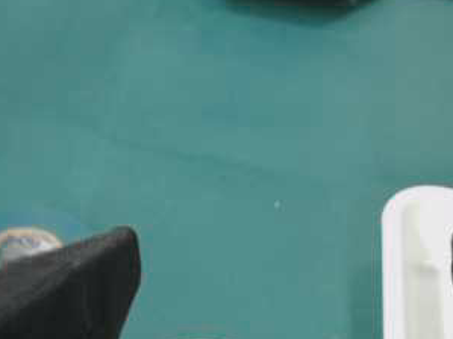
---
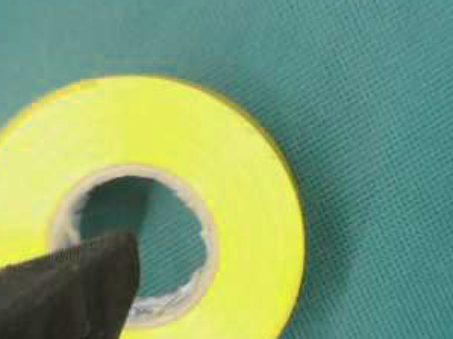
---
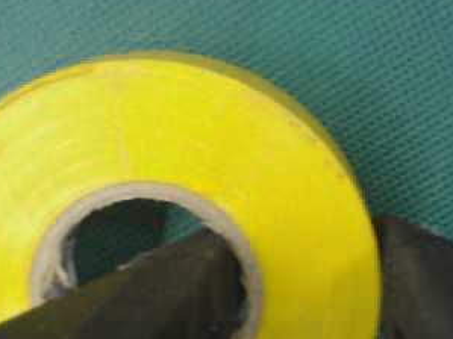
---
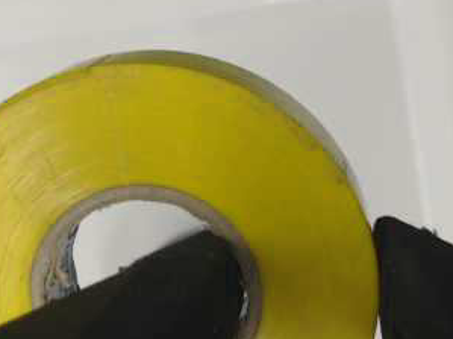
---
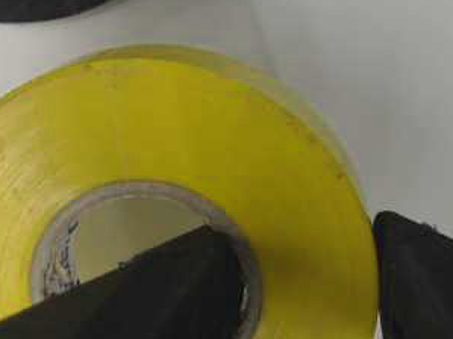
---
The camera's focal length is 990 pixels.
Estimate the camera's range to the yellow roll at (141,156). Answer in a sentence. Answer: The depth is 13.8 centimetres.
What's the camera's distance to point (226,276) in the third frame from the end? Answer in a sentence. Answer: It's about 14.3 centimetres away.
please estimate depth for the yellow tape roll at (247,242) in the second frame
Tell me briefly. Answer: Maybe 21.3 centimetres.
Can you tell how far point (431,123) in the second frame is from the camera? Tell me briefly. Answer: Somewhere near 22.3 centimetres.
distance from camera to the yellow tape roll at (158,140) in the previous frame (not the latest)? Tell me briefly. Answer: Approximately 13.4 centimetres.
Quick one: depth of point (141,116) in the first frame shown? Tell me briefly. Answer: Roughly 60.6 centimetres.
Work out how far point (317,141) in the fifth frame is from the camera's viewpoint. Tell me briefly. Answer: Estimated at 13.5 centimetres.
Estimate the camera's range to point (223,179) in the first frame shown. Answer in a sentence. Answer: Its depth is about 57.1 centimetres.
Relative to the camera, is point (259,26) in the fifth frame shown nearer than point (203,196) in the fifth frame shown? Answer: No.
